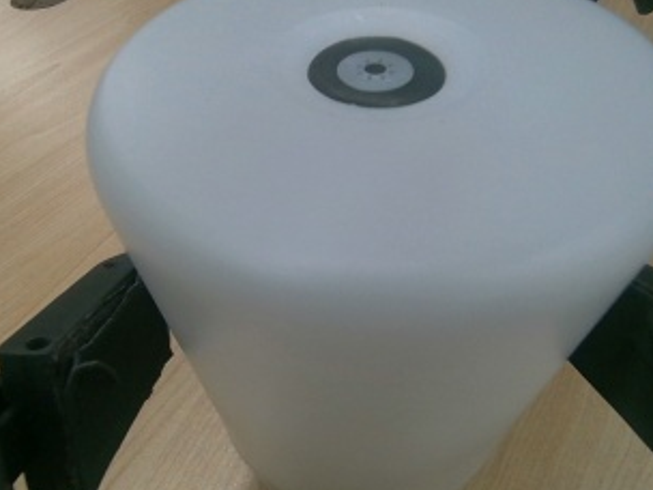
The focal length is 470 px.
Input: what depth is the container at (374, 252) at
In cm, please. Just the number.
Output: 4.4
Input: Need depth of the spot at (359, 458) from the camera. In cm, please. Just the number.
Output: 7.4
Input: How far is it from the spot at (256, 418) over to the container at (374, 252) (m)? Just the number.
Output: 0.043
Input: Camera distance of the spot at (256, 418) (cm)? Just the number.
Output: 7.4
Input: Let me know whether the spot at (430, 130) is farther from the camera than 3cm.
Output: yes
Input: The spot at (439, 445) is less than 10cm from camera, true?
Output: yes
